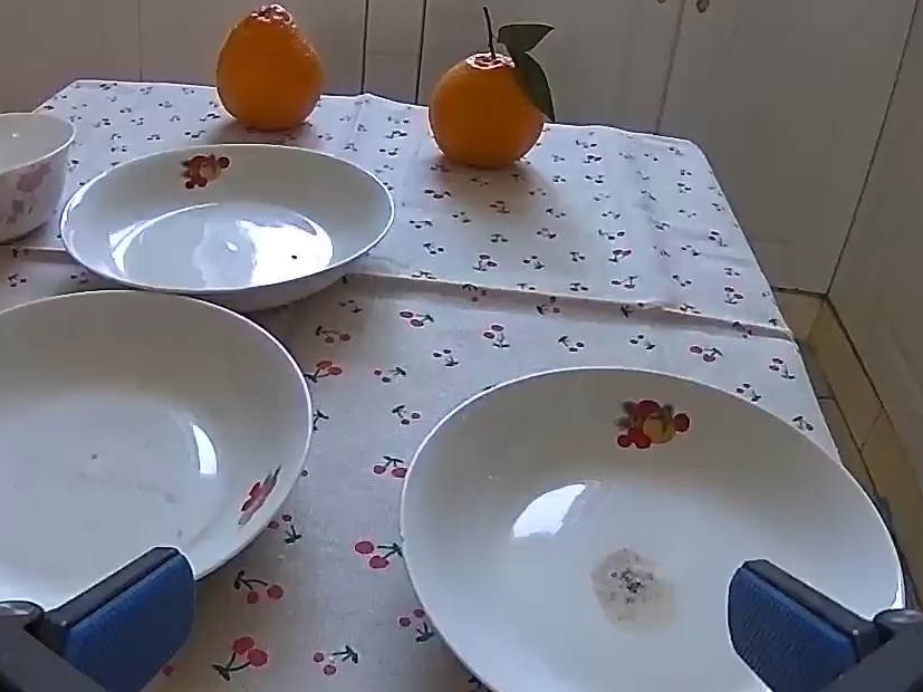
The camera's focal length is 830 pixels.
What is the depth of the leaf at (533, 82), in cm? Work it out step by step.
Physical size ≈ 4.8 cm
Edge pixels: (524, 53), (546, 119)
Size in the image = √((546 - 524)² + (119 - 53)²) = 70 px
Distance = focal length · physical size / size in the image = 830 · 4.8 / 70 = 56.9 cm
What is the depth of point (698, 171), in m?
0.637
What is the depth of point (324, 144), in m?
0.590
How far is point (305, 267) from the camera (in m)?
0.434
